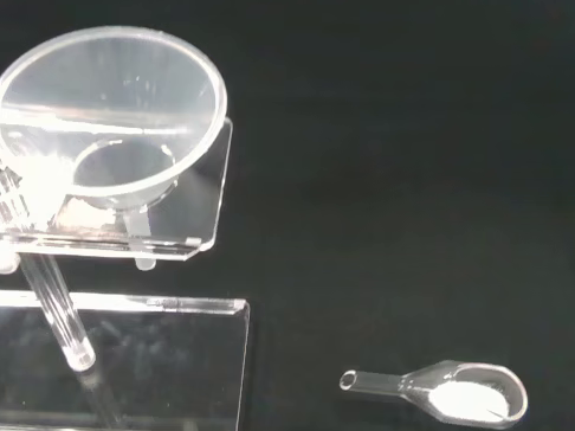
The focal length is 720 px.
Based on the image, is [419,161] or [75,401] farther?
[419,161]

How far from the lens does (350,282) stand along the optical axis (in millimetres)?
486

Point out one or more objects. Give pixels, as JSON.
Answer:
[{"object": "clear cone-shaped funnel", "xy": [105, 117]}]

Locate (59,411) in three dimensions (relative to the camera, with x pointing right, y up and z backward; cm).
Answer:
(-13.3, -11.5, -42.7)

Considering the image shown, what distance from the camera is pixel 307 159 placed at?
1.839ft

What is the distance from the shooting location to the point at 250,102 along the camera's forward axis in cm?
60.3

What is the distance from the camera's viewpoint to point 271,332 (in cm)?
46.2

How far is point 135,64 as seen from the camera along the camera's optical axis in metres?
0.310

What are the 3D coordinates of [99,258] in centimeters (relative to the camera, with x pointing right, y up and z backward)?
(-12.9, -3.0, -49.9)

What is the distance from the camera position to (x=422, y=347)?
1.491 feet

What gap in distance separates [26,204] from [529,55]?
1.593 feet

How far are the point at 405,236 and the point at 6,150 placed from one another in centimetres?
31.0

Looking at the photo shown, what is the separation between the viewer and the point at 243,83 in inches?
24.34

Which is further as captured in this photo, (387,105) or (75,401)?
(387,105)

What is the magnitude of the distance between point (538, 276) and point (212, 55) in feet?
1.108

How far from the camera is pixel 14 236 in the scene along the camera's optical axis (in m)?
0.294

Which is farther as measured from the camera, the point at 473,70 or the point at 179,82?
the point at 473,70

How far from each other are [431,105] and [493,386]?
25.7cm
